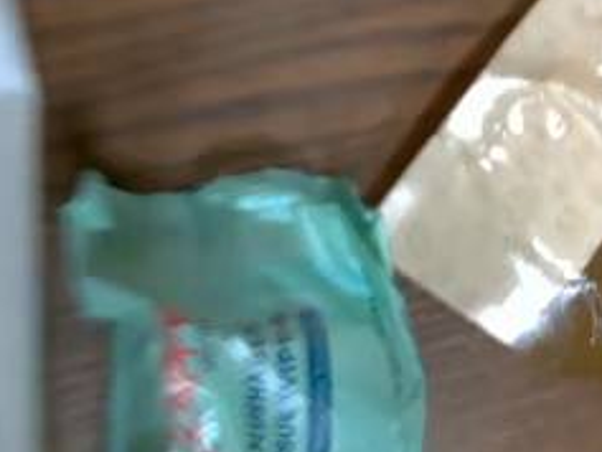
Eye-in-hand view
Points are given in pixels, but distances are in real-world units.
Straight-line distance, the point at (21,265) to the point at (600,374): 13.5cm.
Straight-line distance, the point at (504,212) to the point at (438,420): 6.3cm.
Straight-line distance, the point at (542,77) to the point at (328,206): 5.1cm.
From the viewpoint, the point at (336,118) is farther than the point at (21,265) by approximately 2.7cm.
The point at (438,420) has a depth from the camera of 20.6cm.
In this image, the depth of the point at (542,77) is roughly 16.7cm.
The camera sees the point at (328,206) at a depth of 17.0cm.
